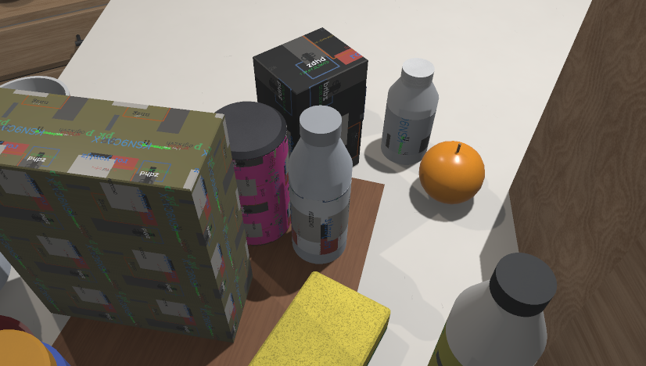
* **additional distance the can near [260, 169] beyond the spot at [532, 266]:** 13.1 cm
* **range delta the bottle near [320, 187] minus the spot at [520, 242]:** -8.8 cm
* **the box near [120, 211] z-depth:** 29.5 cm
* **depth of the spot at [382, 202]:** 51.0 cm
